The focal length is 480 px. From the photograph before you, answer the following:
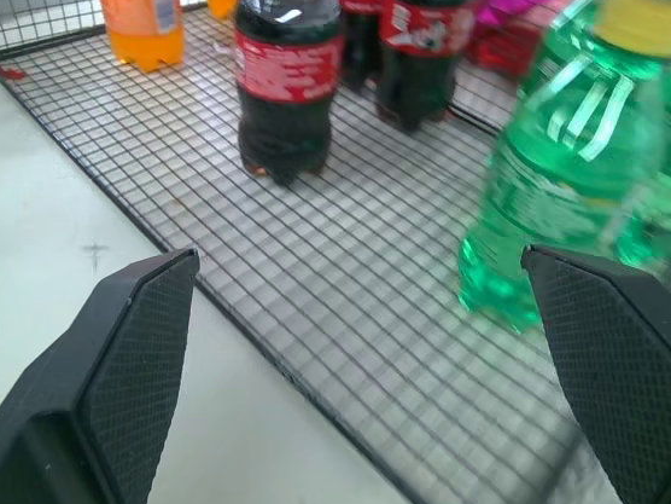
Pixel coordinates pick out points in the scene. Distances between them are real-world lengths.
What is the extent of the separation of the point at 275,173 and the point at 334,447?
0.549 feet

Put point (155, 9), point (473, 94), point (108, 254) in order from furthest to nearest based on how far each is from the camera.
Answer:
point (473, 94) > point (155, 9) > point (108, 254)

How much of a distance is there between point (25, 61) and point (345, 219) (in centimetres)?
32.1

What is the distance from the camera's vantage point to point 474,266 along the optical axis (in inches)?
9.77

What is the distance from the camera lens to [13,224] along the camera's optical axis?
0.877 ft

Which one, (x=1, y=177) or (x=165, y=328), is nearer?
(x=165, y=328)

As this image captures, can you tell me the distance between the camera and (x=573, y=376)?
8.5cm

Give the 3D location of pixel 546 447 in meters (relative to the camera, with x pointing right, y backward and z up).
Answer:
(0.092, -0.213, -0.086)

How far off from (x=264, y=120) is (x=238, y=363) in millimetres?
136

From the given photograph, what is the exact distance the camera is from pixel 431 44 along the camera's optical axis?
1.021 ft

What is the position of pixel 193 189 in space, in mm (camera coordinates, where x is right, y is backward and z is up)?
(-91, -302, 40)

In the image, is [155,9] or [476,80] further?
[476,80]

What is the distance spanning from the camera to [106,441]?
0.198 ft

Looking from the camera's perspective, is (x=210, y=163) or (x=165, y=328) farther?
(x=210, y=163)

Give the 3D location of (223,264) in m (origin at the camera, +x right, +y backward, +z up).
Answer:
(-0.062, -0.264, -0.007)

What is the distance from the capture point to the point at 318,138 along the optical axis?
28.4 centimetres

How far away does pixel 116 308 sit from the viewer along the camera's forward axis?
0.07 meters

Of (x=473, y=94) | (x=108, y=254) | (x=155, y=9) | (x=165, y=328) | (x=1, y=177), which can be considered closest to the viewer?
(x=165, y=328)

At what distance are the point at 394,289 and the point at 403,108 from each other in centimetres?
15.4

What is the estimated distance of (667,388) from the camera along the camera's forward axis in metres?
0.06

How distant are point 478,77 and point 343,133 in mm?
161

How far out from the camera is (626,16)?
0.527ft

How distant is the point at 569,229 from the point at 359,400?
0.12 m
